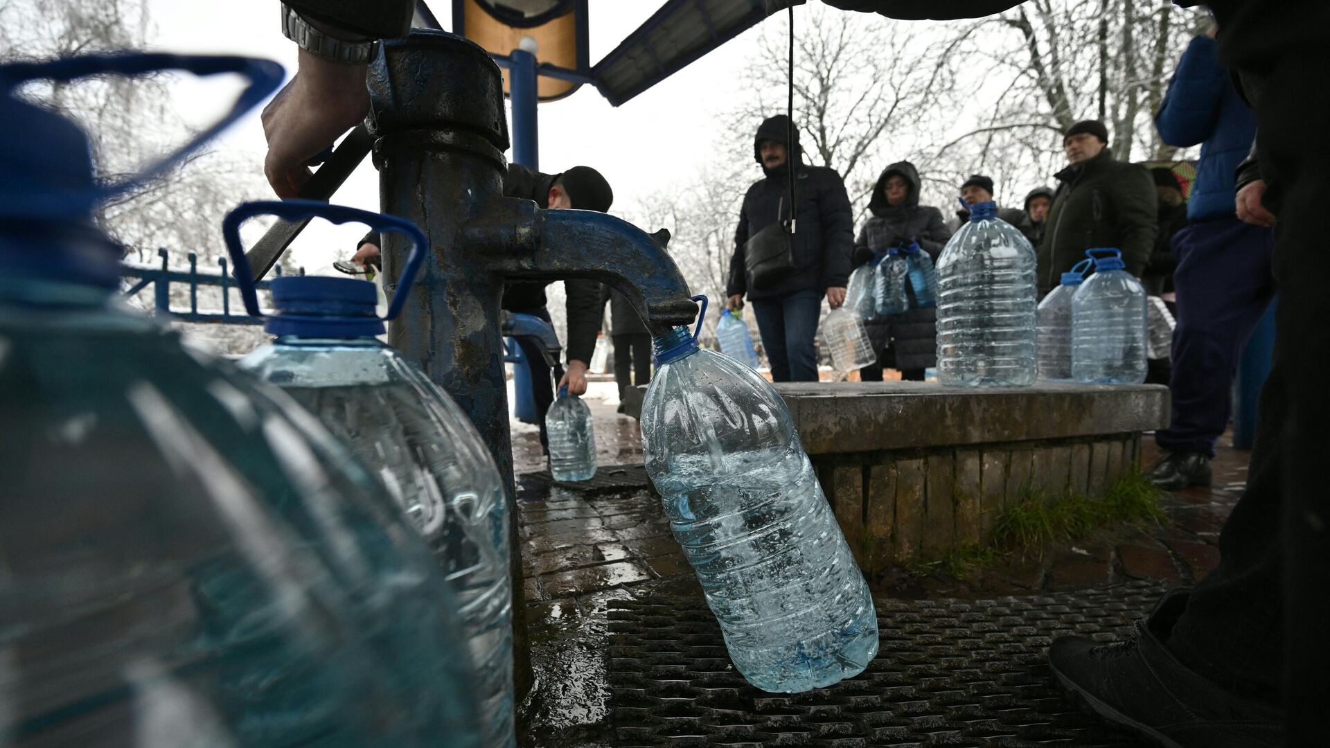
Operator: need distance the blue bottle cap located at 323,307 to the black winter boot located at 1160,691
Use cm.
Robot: 69.8 cm
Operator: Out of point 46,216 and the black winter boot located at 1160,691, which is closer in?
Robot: Point 46,216
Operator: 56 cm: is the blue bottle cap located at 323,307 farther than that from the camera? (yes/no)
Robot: No
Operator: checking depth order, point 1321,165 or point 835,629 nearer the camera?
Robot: Point 1321,165
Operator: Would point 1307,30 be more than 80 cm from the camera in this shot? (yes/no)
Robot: No
